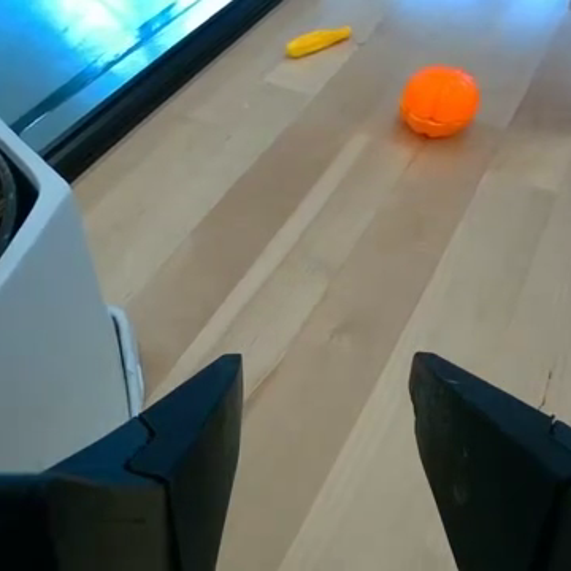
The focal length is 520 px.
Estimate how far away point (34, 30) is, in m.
2.01
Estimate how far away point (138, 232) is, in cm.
31.9
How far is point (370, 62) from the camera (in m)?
0.42
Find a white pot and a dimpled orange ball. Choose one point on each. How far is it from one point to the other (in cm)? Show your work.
White pot: pixel (13, 395), depth ≈ 14.2 cm
Dimpled orange ball: pixel (440, 102), depth ≈ 34.6 cm
Gap in the image plane ≈ 24.1 cm
Depth gap = 34.6 − 14.2 = 20.4 cm
Distance = √(gap in the image plane² + depth gap²) = √(24.1² + 20.4²) = 31.6 cm
